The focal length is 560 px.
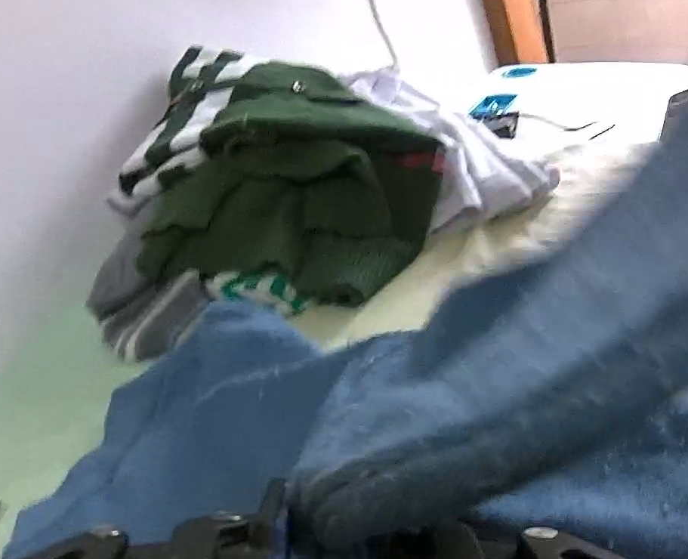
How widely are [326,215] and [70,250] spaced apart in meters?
0.284

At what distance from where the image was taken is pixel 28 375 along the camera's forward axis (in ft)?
1.406

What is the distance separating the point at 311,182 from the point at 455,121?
15.8cm

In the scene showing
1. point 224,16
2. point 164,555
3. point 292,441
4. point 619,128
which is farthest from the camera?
point 619,128

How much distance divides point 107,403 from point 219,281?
11.7cm

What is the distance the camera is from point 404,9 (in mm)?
987

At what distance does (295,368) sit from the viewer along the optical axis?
28.6 centimetres

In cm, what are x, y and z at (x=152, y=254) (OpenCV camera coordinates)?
(-13.9, -2.1, 39.2)

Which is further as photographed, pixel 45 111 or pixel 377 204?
pixel 45 111

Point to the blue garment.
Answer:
(569, 397)

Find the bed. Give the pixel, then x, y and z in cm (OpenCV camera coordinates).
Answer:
(455,247), at (7.7, -2.3, 38.2)

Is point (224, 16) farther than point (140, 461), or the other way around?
point (224, 16)

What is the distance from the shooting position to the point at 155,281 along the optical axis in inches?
15.88

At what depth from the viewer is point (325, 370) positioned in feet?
0.894

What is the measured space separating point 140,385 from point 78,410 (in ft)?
0.238

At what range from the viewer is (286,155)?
42.1 centimetres

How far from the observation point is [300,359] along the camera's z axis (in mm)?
291

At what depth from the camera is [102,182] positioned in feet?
1.769

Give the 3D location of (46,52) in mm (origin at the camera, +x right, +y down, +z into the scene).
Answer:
(-290, -237, 473)
